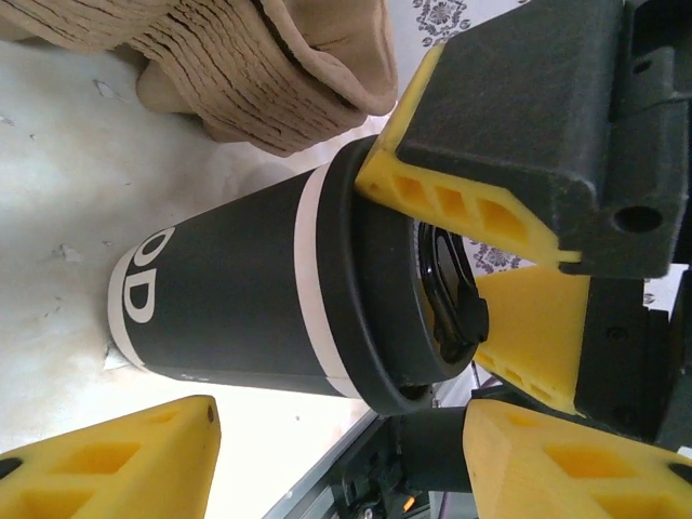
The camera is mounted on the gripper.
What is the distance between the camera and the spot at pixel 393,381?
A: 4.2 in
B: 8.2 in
A
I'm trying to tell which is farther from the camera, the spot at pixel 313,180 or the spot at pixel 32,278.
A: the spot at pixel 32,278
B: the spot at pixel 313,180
A
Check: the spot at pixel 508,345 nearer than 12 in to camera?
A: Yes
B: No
A
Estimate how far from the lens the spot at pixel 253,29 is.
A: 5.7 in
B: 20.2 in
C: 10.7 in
A
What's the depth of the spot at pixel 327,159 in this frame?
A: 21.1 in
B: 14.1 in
B
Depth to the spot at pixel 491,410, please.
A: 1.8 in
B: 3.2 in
B
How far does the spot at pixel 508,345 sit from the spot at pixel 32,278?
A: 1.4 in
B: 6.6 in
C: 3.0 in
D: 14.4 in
B
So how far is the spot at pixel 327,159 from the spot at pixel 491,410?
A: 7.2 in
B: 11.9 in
B
